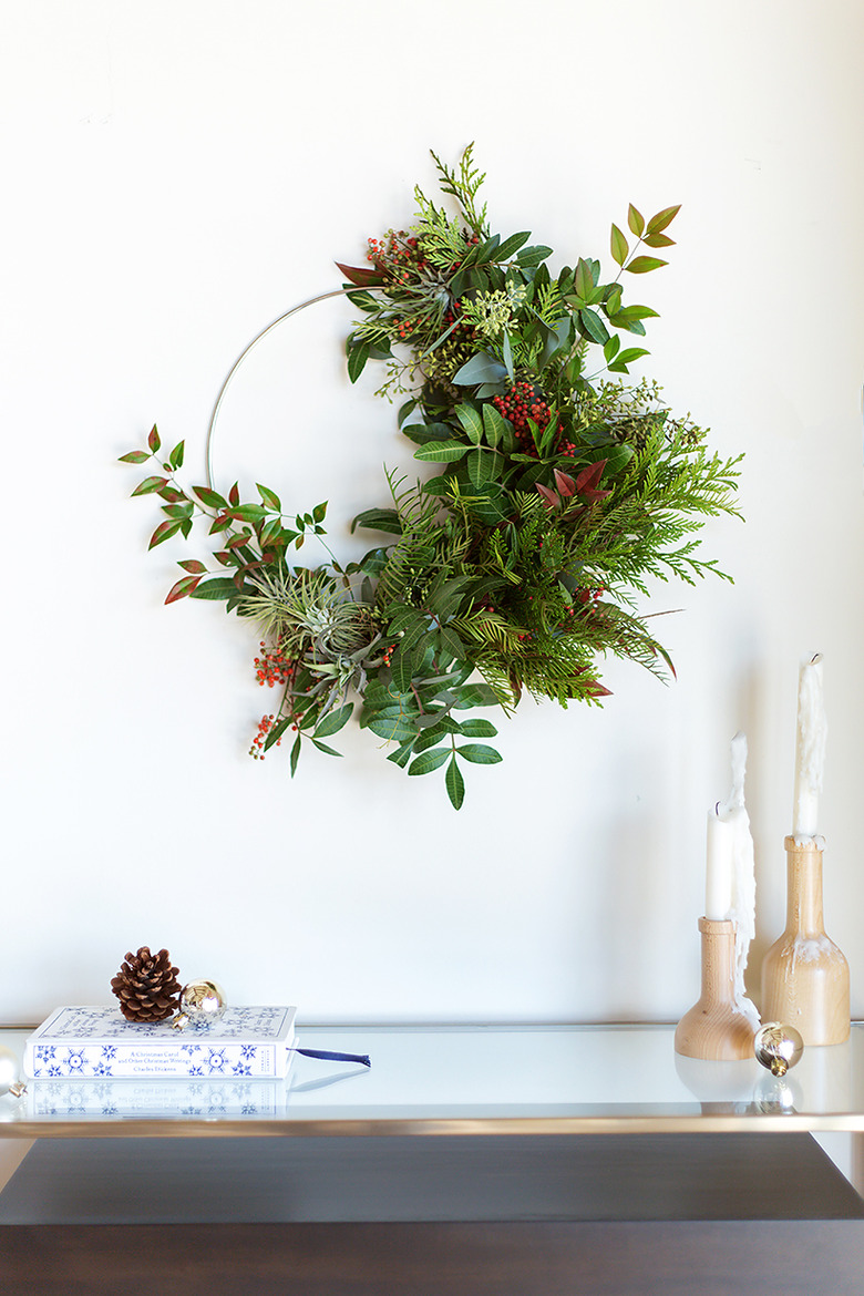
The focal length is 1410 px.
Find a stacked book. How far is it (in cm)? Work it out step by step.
Location: (161, 1046)
Edges: (26, 1049), (292, 1044)
Apparent size = sqrt((292 - 26)^2 + (1049 - 1044)^2) = 266 px
Real size: about 19.7 cm
Depth = focal length * real size / apparent size = 1410 * 19.7 / 266 = 104.4 cm
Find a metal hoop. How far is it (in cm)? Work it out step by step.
Location: (255, 343)
Edges: (206, 455), (372, 284)
Apparent size = sqrt((372 - 206)^2 + (455 - 284)^2) = 238 px
Real size: about 19.9 cm
Depth = focal length * real size / apparent size = 1410 * 19.9 / 238 = 117.9 cm
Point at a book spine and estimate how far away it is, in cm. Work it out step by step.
Location: (154, 1059)
Edges: (24, 1059), (287, 1059)
Apparent size = 287 - 24 = 263 px
Real size: about 19.2 cm
Depth = focal length * real size / apparent size = 1410 * 19.2 / 263 = 102.9 cm
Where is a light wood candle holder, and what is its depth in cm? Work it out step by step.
Location: (805, 957)
Edges: (793, 837), (811, 1042)
Apparent size = sqrt((811 - 793)^2 + (1042 - 837)^2) = 206 px
Real size: about 16.1 cm
Depth = focal length * real size / apparent size = 1410 * 16.1 / 206 = 110.2 cm
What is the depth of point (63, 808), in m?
1.192
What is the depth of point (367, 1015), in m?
1.191
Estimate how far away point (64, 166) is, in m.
1.180
